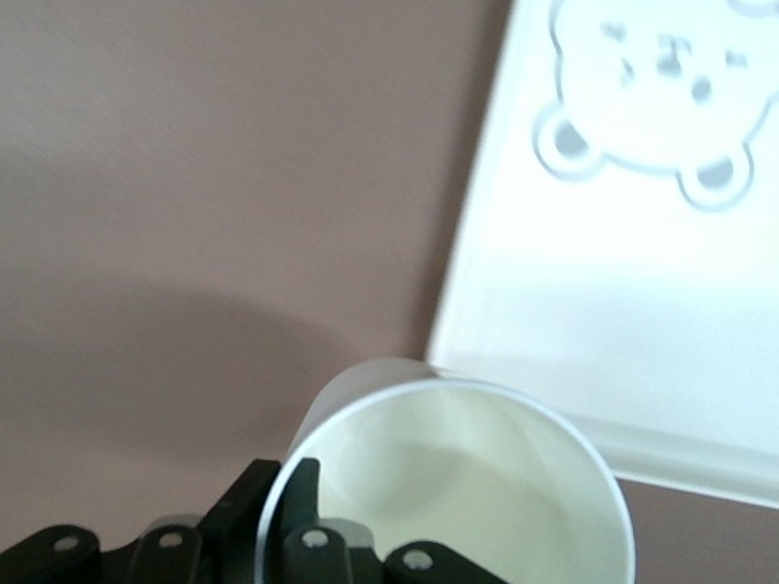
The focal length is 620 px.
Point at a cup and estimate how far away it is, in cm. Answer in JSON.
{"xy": [430, 454], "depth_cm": 20.5}
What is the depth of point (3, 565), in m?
0.106
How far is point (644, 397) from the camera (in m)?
0.262
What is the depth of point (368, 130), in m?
0.246
